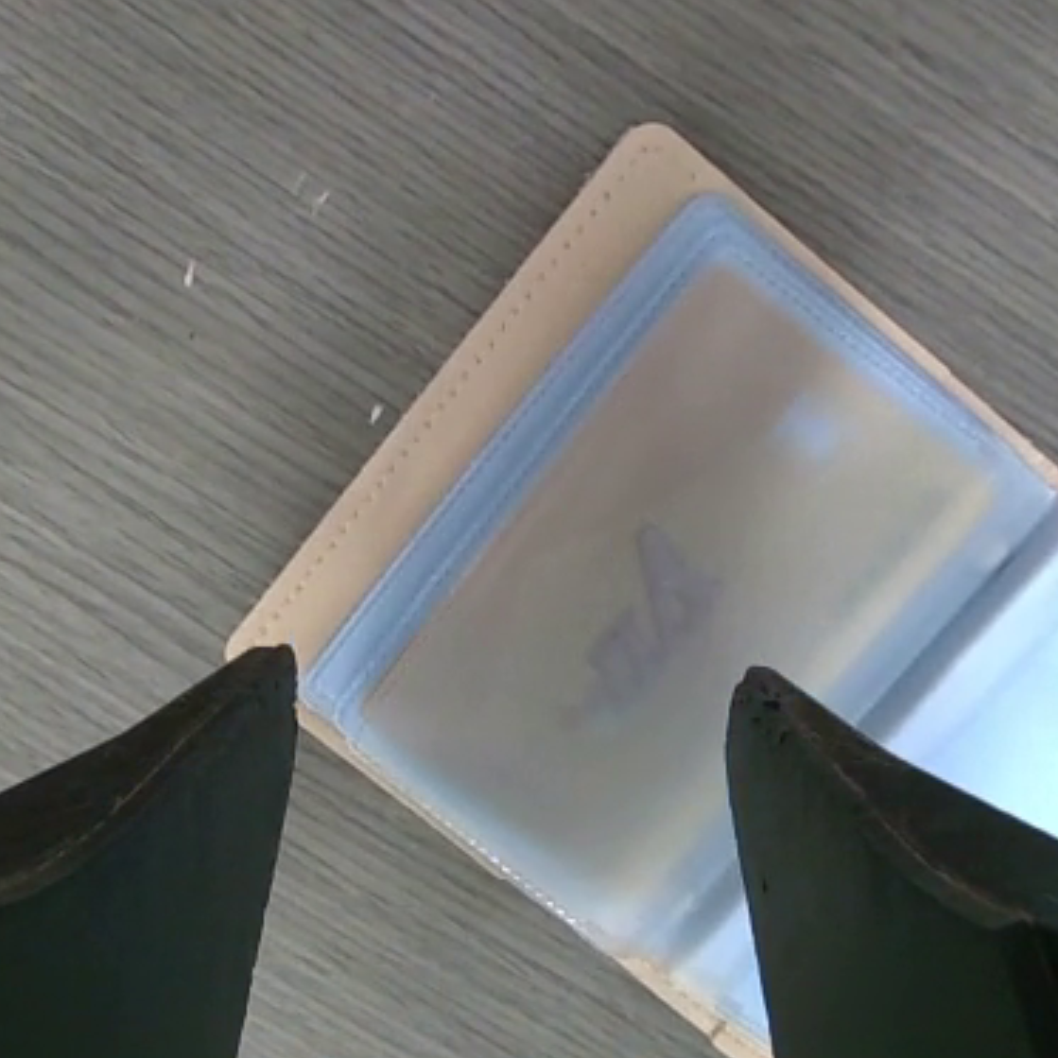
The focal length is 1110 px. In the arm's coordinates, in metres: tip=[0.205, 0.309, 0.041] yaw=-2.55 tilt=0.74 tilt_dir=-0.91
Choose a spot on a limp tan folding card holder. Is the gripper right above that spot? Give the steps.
Limp tan folding card holder: pixel (682, 469)
Going straight down, the gripper lands at: (516, 653)
Error right in the image ≈ 0.025 m
Error up in the image ≈ 0.028 m
Image right, in the arm's axes = (cos(yaw), sin(yaw)) = (cos(-2.55), sin(-2.55)) = (-0.830, -0.558)
Image up, in the arm's axes = (-sin(yaw), cos(yaw)) = (0.558, -0.830)
Move = error right × image right + error up × image up = 0.025 × (-0.830, -0.558) + 0.028 × (0.558, -0.830) = (-0.005, -0.037) m
Goal = tip + move = (0.205, 0.309) + (-0.005, -0.037) = (0.200, 0.272) m
Distance to move = √((-0.005)² + (-0.037)²) = 0.037 m
Lined up (within 0.02 m)? 0.037 ≥ 0.02, so no
